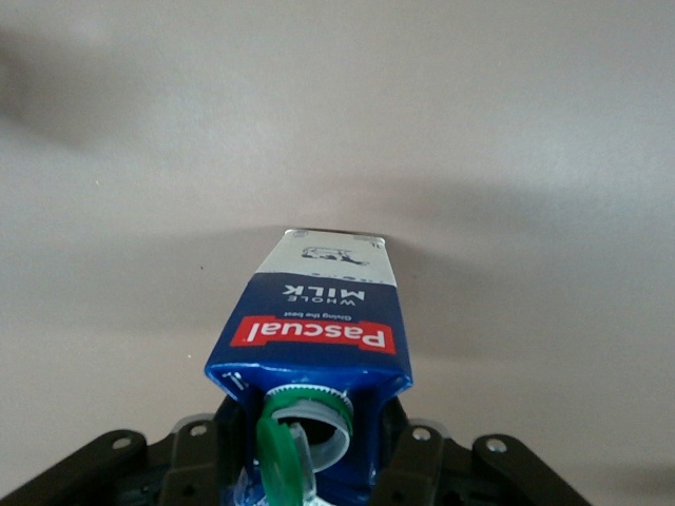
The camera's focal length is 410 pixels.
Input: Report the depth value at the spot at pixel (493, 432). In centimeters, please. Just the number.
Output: 37.7
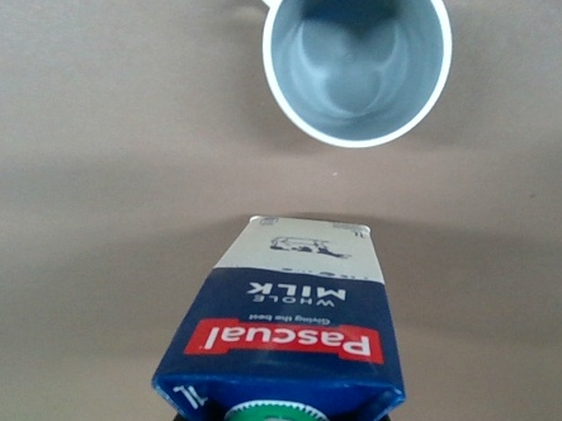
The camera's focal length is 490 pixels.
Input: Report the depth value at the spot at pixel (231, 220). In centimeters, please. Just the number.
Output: 34.4
